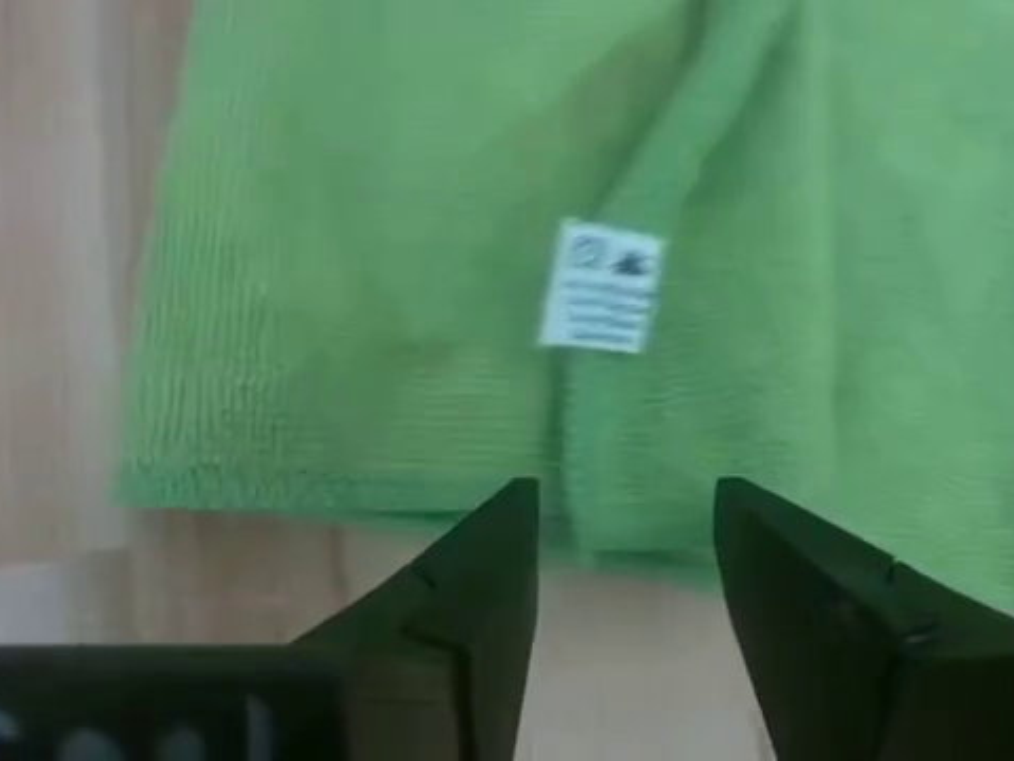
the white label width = 2.1cm
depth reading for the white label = 13.0cm
